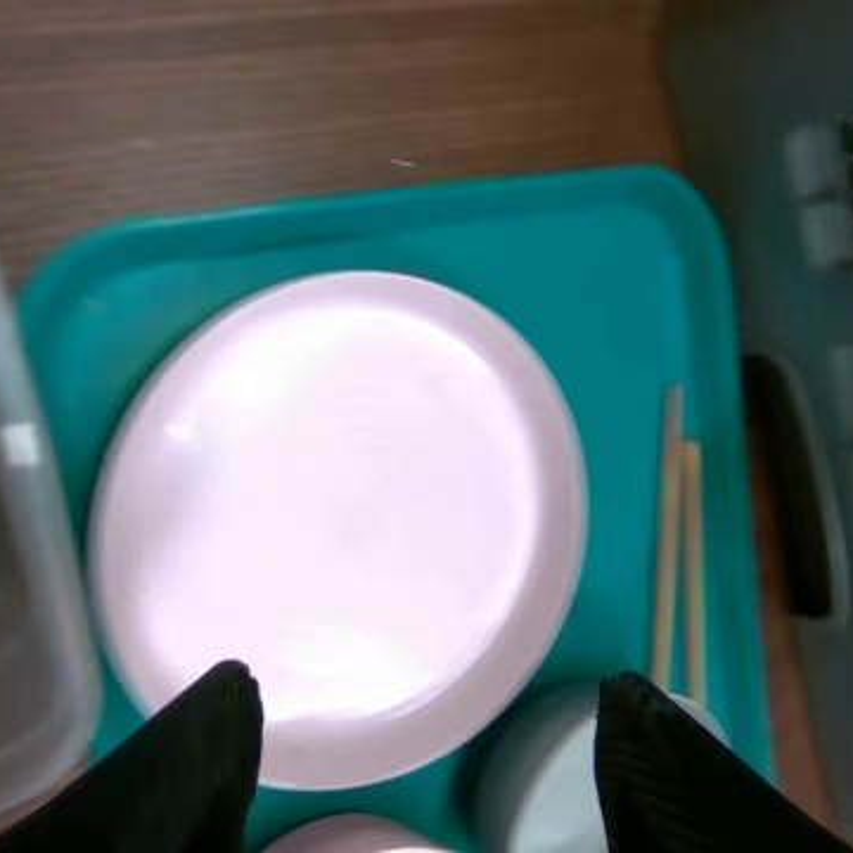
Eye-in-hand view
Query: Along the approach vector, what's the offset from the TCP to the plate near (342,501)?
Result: 17.6 centimeters
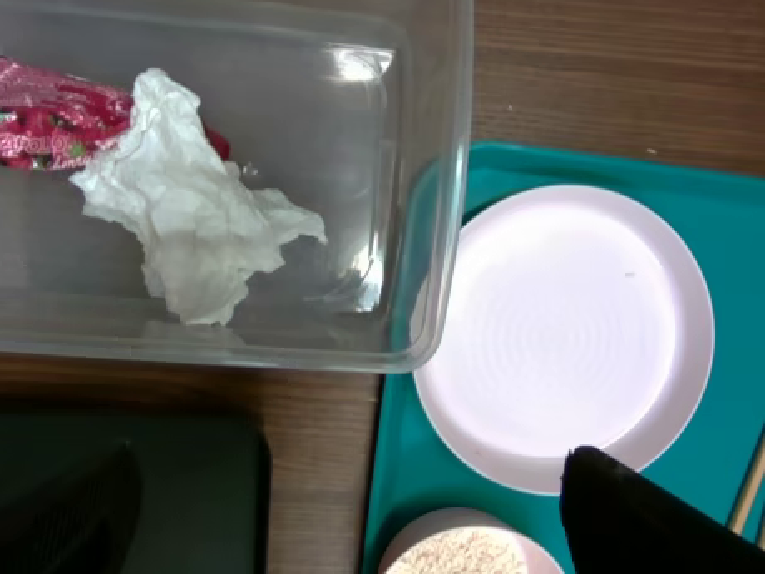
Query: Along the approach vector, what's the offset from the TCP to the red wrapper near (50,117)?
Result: 20.5 centimeters
